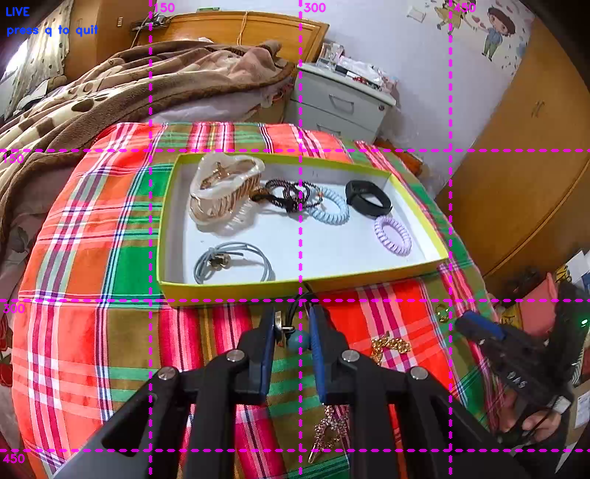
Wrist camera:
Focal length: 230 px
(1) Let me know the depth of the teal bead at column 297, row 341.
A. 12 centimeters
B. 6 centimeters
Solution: A
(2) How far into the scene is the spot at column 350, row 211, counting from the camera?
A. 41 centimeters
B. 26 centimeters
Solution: B
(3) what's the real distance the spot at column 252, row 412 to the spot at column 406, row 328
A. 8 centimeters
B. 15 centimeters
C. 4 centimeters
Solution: B
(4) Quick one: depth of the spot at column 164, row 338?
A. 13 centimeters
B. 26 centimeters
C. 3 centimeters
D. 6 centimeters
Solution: A
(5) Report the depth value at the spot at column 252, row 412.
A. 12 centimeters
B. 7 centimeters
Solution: A
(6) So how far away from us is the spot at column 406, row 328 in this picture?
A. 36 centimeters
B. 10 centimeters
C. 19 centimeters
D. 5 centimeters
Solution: C
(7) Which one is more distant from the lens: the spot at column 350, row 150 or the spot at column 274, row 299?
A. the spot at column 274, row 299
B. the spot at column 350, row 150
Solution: B
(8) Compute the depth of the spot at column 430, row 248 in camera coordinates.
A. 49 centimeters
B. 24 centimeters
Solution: B
